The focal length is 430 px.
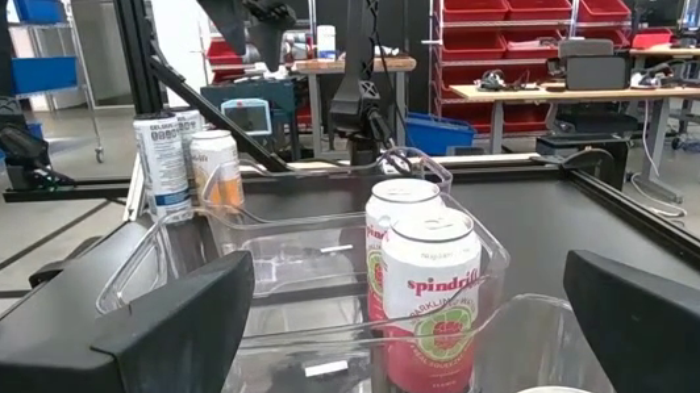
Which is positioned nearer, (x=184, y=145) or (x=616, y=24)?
(x=184, y=145)

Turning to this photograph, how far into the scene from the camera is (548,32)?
2.83 meters

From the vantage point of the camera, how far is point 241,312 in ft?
0.33

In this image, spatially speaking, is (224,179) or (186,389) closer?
(186,389)

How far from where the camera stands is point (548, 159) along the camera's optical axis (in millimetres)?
794

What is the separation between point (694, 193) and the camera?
245.8 centimetres

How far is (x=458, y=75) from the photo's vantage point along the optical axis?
9.085 feet

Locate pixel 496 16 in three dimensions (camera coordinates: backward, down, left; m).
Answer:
(-2.748, -1.194, -0.973)

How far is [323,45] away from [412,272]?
2273mm

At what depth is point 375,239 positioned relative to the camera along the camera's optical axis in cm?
31.9

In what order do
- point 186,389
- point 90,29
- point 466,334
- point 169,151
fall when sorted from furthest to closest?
point 90,29 > point 169,151 > point 466,334 > point 186,389

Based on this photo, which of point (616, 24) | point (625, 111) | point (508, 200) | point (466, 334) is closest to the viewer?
point (466, 334)

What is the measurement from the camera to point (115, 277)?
274 mm

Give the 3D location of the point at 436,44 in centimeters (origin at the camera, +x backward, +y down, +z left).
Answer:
(-274.5, -100.0, -56.6)

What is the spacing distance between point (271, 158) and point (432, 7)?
2.50 metres

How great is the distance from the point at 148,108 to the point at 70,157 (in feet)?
11.19

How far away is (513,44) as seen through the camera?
267.3 cm

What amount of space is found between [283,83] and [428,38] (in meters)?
1.14

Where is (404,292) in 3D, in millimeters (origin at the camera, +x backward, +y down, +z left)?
(-273, 62, -35)

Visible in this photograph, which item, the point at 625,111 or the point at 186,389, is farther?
the point at 625,111

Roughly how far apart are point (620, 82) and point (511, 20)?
0.96 metres

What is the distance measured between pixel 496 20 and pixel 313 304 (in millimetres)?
2838

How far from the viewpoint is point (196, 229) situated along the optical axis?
23.24 inches
